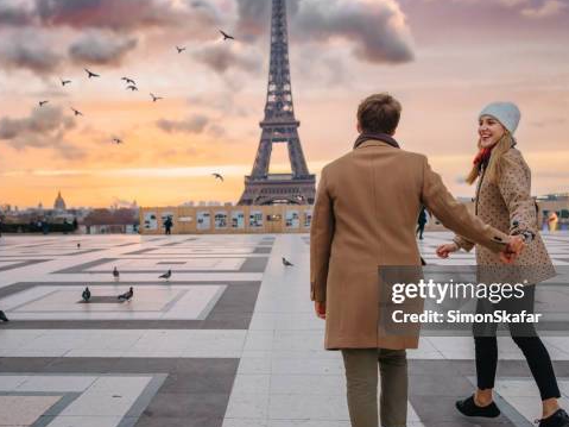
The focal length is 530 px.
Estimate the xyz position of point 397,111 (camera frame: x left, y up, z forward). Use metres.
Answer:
(-0.51, 0.46, 2.40)

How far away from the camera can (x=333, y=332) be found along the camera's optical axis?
2.28 m

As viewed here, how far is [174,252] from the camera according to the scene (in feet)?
51.3

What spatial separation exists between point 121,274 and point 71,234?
23.1 m

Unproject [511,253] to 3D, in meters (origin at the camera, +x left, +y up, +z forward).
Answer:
(-1.07, -0.19, 2.47)

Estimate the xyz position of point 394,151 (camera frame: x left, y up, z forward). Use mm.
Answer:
(-475, 265, 2276)

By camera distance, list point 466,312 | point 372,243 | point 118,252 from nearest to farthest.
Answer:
point 372,243, point 466,312, point 118,252

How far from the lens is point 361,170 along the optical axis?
227 centimetres

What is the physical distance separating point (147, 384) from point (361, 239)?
226 centimetres

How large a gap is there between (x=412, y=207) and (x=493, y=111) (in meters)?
1.03

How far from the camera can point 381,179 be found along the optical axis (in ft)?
7.40

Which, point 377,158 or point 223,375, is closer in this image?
point 377,158

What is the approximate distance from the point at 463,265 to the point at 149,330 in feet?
23.1

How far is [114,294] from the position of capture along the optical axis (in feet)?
25.5

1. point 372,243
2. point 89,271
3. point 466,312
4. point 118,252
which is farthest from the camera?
point 118,252

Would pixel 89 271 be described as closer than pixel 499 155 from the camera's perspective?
No

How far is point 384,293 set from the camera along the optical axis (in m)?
2.26

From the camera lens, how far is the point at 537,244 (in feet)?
9.00

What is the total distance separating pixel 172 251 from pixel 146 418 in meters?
13.2

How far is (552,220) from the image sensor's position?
2737 centimetres

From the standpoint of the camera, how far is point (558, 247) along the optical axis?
50.0 feet

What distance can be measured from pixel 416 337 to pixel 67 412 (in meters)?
2.23

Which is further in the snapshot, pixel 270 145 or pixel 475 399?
pixel 270 145
